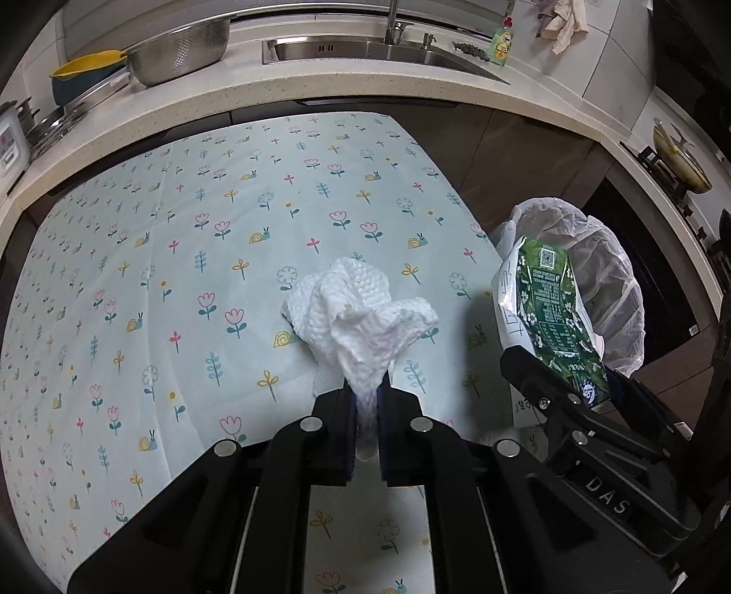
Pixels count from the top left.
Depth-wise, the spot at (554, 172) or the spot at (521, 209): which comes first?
the spot at (521, 209)
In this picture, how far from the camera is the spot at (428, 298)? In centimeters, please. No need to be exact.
21 cm
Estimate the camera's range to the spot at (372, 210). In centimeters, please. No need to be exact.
26 cm
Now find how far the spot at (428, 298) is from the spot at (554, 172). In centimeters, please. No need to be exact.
83 cm
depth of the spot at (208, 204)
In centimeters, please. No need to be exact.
24 cm
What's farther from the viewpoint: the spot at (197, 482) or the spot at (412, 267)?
the spot at (412, 267)
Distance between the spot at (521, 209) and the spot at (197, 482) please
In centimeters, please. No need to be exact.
36 cm
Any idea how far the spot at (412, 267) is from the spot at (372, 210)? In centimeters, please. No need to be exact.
7 cm
